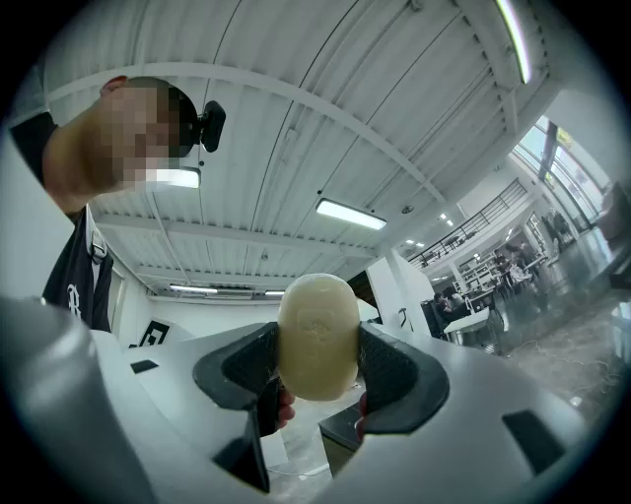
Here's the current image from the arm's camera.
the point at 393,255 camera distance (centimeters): 296.3
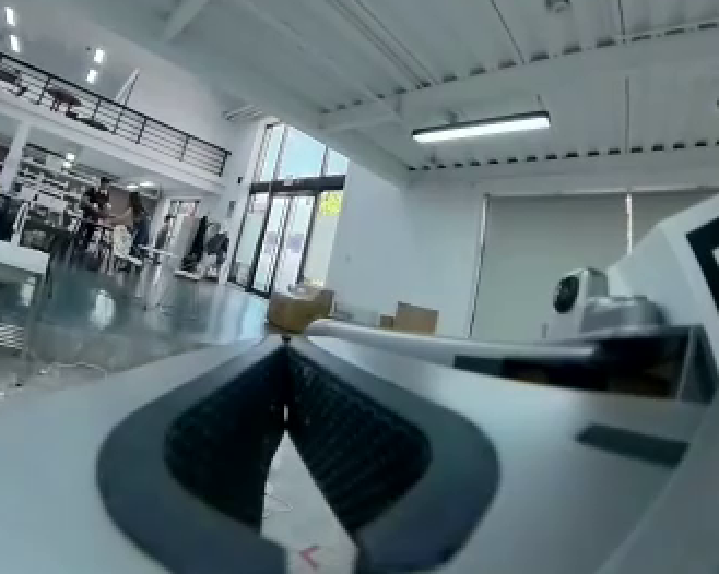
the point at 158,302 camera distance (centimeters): 346.4
